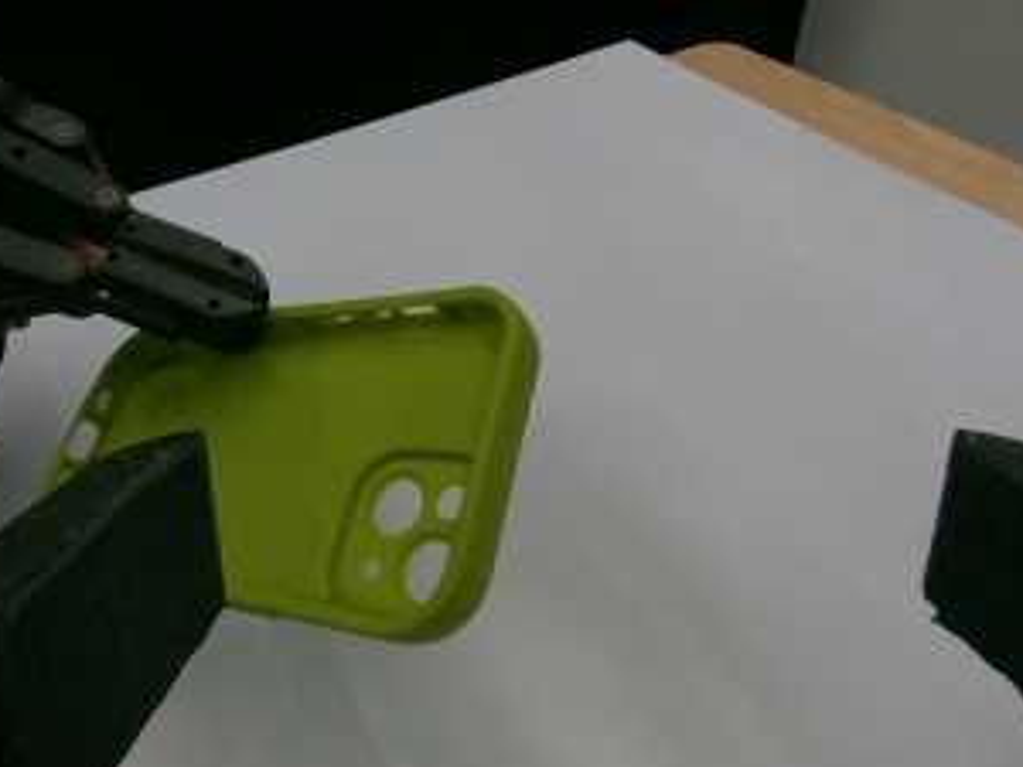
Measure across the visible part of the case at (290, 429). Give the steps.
True span ~ 7.5 cm
Endpoints: (249, 608), (319, 305)
Apparent span = sqrt((319 - 249)**2 + (608 - 305)**2) = 311 px
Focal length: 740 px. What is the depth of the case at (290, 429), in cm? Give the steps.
Depth = focal length * true span / apparent span = 740 * 7.5 / 311 = 17.8 cm
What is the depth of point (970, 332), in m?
0.335
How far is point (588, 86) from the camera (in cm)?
55.3
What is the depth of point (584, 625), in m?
0.251
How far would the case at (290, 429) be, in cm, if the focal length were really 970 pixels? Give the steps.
Depth = focal length * true span / apparent span = 970 * 7.5 / 311 = 23.4 cm
